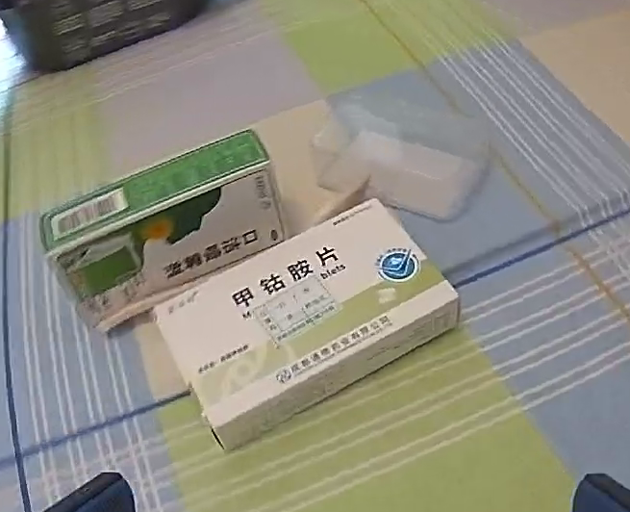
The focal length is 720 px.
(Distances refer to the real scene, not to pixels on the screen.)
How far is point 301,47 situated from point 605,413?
338 millimetres

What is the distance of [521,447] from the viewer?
277mm

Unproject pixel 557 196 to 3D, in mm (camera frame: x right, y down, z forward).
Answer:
(129, -33, 369)

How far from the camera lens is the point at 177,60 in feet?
1.714

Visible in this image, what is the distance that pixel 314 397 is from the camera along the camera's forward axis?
0.302 m

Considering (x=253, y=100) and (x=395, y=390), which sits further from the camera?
(x=253, y=100)

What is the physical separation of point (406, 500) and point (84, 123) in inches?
13.70

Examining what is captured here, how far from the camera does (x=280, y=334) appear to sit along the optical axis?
30.6 centimetres

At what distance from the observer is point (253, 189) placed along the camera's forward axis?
1.116ft

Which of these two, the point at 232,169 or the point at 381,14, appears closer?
the point at 232,169

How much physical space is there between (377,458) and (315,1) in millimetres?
392

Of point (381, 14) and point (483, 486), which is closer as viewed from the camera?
point (483, 486)

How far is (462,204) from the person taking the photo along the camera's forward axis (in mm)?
376

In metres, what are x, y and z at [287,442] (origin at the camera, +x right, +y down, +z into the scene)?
(-0.012, 0.079, 0.298)

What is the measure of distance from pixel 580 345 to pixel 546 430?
0.156 ft

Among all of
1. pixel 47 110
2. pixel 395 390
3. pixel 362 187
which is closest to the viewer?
pixel 395 390

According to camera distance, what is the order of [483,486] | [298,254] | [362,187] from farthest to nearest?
[362,187] > [298,254] > [483,486]

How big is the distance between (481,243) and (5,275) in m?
0.268

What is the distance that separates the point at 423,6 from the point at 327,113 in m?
0.146

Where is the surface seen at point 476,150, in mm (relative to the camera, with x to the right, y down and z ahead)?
(92, -61, 402)

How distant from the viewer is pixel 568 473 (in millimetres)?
264

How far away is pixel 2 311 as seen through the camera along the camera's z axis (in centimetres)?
37.3

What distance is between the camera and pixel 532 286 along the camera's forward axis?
0.332 m
